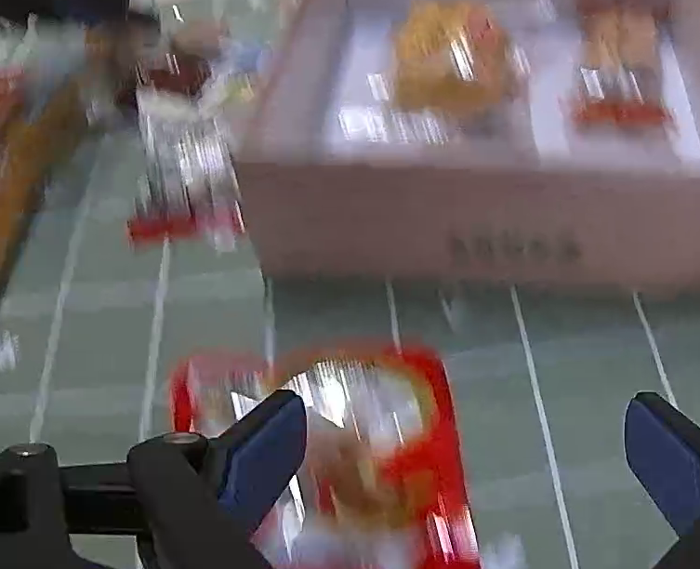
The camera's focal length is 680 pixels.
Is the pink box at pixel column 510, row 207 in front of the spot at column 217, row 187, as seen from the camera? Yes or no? Yes
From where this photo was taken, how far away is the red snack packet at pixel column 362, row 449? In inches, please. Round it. I'd say 9 inches.
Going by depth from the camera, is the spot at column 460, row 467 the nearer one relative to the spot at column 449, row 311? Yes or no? Yes
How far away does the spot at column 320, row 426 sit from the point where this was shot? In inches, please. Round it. Estimated at 10 inches.
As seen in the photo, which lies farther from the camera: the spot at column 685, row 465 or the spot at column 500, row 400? The spot at column 500, row 400 is further away.
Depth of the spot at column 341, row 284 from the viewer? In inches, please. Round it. 11 inches, roughly.
